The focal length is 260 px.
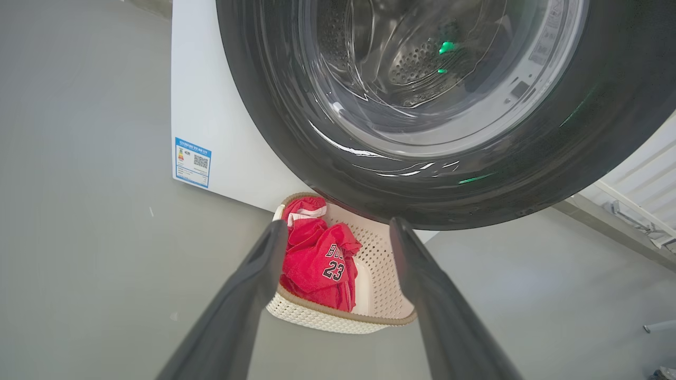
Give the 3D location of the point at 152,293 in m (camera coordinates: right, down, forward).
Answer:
(-0.333, 0.160, 0.436)

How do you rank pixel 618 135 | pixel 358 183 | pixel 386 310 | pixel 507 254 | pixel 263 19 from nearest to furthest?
pixel 618 135
pixel 263 19
pixel 358 183
pixel 386 310
pixel 507 254

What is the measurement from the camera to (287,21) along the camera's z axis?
1.093ft

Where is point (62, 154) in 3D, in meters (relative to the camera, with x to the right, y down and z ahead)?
(-0.604, -0.106, 0.515)

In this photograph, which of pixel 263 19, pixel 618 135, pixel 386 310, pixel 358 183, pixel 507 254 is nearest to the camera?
pixel 618 135

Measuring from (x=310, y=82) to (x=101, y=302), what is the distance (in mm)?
490

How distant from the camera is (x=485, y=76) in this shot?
1.304ft

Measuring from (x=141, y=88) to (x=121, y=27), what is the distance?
39.2cm

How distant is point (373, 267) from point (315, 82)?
446 mm

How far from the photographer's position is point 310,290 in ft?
1.494

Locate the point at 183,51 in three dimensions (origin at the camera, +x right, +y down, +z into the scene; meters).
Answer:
(-0.242, -0.231, 0.376)

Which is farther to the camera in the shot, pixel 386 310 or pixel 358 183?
pixel 386 310

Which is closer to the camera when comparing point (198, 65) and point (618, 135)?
point (618, 135)

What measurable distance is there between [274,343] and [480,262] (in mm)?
760

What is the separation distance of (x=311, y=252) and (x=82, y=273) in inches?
15.35

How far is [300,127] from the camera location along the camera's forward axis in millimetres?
412

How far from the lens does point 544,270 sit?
1.059m

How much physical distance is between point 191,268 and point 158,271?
2.22 inches

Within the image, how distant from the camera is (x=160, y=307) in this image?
1.404 ft

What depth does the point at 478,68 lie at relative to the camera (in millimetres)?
393

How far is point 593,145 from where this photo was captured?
0.265 m

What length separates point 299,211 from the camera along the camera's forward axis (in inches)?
19.70

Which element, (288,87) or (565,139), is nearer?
(565,139)
